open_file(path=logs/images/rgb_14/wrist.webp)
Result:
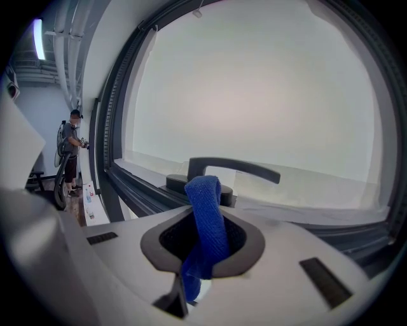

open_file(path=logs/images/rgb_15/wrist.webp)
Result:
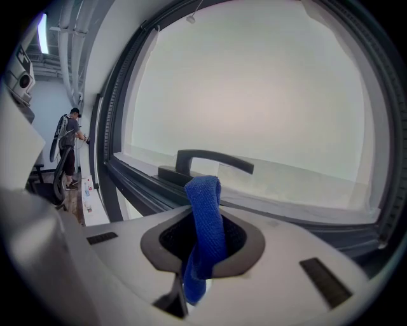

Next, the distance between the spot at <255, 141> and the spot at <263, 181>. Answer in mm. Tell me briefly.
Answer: roughly 63 millimetres
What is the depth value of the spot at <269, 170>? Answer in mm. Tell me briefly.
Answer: Close to 129 millimetres.
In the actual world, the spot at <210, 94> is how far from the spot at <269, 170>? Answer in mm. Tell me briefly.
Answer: roughly 167 millimetres
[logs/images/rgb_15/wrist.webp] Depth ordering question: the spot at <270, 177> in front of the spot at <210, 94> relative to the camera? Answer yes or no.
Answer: Yes
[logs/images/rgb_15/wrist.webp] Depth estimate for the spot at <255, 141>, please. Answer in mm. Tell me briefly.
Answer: Approximately 135 millimetres.
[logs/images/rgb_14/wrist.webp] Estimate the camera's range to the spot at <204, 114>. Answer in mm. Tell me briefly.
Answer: It's about 161 millimetres away.
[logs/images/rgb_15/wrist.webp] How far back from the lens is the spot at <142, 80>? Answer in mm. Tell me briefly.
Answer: I'd say 277 millimetres.
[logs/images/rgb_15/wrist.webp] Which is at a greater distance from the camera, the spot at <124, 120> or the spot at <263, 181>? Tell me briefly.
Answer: That's the spot at <124, 120>.
